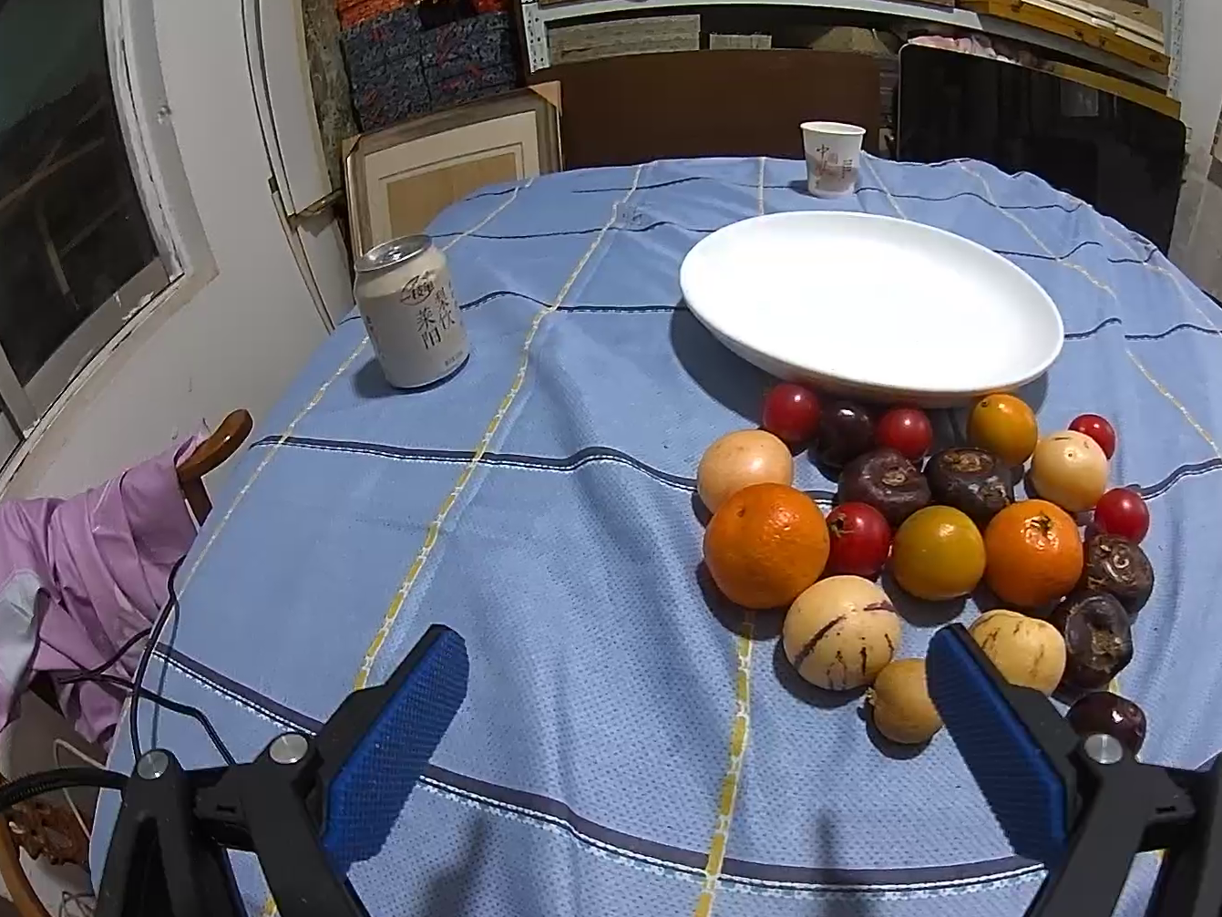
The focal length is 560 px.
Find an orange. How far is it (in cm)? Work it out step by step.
Location: (766, 542)
Endpoints: (720, 590), (811, 499)
Size in pixels = sqrt((811 - 720)**2 + (590 - 499)**2) = 129 px
Actual size ~ 4.6 cm
Distance = focal length * actual size / size in pixels = 560 * 4.6 / 129 = 20.0 cm
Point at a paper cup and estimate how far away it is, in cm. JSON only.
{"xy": [832, 143], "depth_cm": 51.6}
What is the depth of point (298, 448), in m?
0.294
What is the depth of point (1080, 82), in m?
0.970
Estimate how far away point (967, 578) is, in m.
0.191
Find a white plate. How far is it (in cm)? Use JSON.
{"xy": [852, 303], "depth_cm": 36.7}
